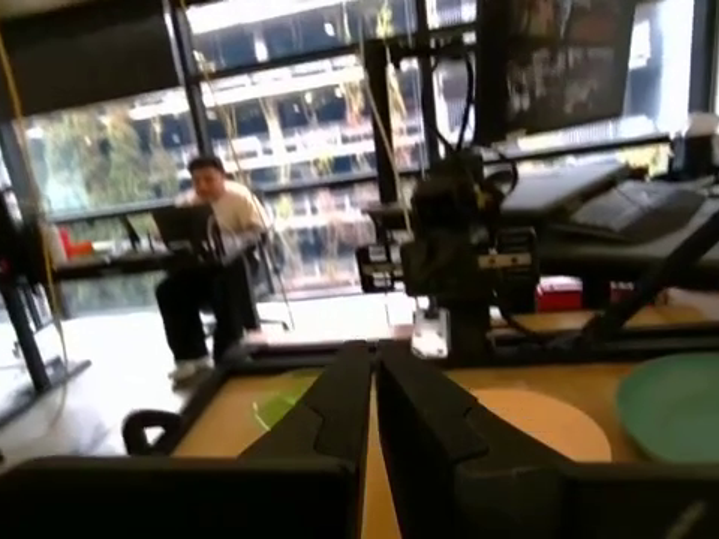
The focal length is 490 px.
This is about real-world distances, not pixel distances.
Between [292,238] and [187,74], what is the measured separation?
1257mm

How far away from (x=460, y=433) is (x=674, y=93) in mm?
3558

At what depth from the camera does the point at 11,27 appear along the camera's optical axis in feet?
9.767

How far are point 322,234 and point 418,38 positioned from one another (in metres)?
2.218

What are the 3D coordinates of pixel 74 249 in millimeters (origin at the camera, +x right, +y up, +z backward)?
(-1393, 99, -2260)

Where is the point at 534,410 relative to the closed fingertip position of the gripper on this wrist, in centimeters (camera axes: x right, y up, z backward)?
(18.1, -12.9, -41.4)

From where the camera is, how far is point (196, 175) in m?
2.343

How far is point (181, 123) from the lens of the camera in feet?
10.276

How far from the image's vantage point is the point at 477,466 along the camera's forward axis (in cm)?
5.7

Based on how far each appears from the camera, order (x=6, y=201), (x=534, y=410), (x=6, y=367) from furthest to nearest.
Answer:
(x=6, y=367)
(x=6, y=201)
(x=534, y=410)

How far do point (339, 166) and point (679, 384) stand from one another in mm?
2798

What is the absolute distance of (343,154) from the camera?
3.160m

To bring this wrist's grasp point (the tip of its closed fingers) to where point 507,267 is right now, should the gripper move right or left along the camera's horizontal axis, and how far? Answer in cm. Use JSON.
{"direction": "right", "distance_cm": 13.6}

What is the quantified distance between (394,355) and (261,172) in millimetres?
3236

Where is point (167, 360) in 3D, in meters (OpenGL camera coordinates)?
(-1.158, -0.544, -2.824)

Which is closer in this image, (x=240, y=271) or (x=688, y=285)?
(x=688, y=285)

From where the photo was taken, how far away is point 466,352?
2.162 feet

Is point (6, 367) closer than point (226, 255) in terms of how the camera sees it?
No

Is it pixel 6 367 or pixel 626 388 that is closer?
pixel 626 388

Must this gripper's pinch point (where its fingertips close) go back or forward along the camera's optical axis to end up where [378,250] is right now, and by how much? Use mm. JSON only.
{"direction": "forward", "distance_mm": 413}

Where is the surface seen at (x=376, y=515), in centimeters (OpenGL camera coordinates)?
(1.5, -21.8, -42.7)

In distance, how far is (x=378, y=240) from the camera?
52.5 centimetres

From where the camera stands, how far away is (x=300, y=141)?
3.137m

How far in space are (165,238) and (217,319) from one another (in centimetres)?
50.9

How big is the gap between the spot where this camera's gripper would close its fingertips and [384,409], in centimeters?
1.7

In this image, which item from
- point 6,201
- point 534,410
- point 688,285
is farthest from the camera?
point 6,201

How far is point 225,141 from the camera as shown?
124.12 inches
